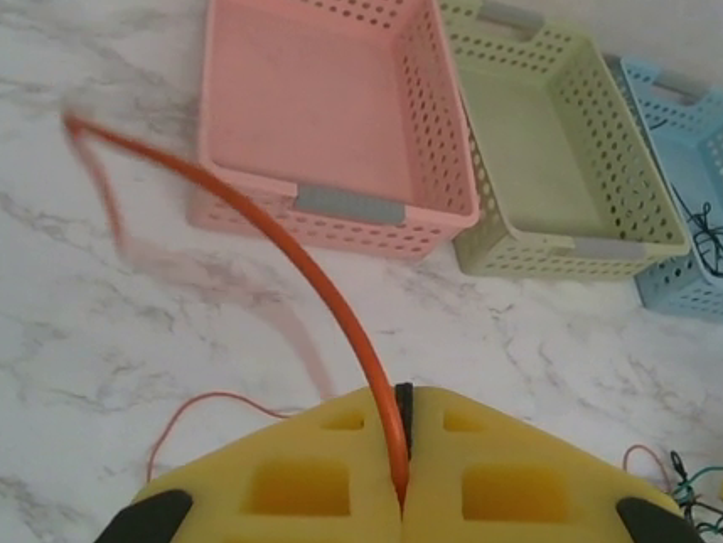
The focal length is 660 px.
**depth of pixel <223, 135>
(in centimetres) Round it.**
54

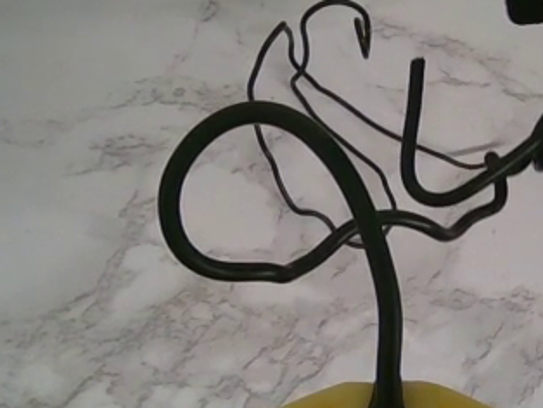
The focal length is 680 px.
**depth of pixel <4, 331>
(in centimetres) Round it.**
28

